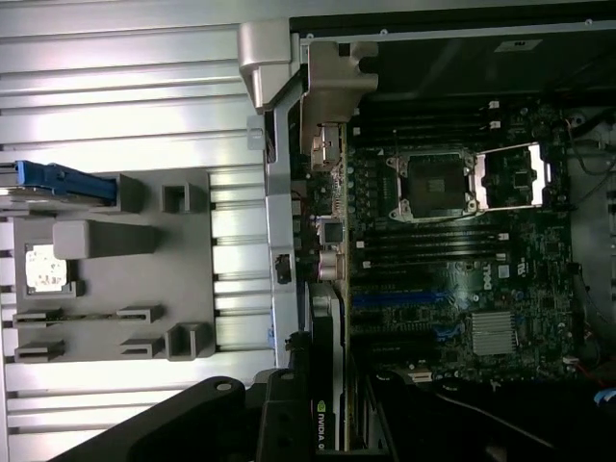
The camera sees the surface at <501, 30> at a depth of 10.1 in.
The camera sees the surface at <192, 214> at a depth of 16.6 in.
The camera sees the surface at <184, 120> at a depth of 16.7 in.
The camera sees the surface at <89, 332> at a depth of 16.5 in.
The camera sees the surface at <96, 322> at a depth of 16.5 in.
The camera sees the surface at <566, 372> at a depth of 15.9 in.
